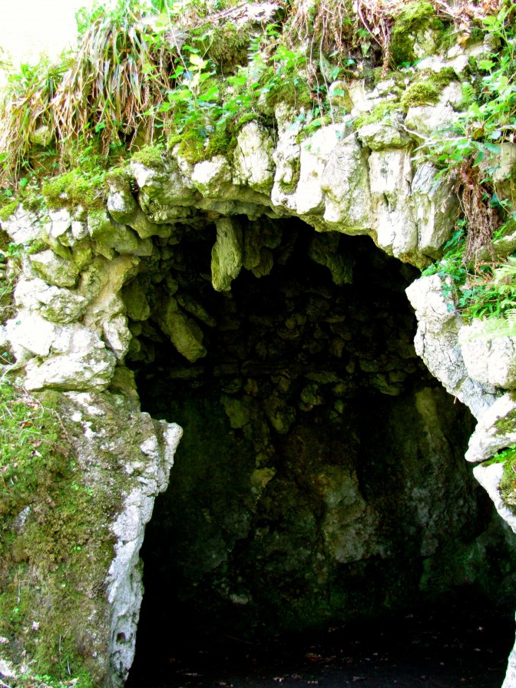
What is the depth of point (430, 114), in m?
2.676
